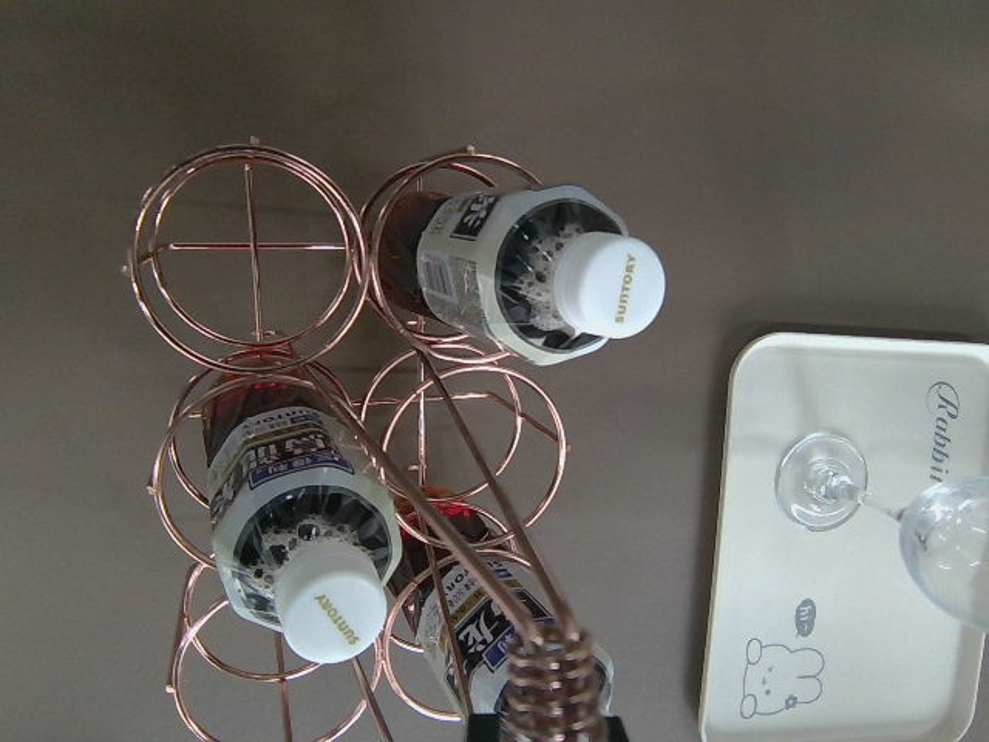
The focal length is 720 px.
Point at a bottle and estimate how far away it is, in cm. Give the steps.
Location: (536, 271)
Opposite edges: (519, 190), (525, 357)
Apparent size = √((525 − 519)² + (357 − 190)²) = 167 px
Actual size ≈ 6.2 cm
Depth = focal length × actual size / apparent size = 720 × 6.2 / 167 = 26.7 cm
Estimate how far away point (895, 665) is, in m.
0.53
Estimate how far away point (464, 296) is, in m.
0.28
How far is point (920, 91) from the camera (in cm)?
49.1
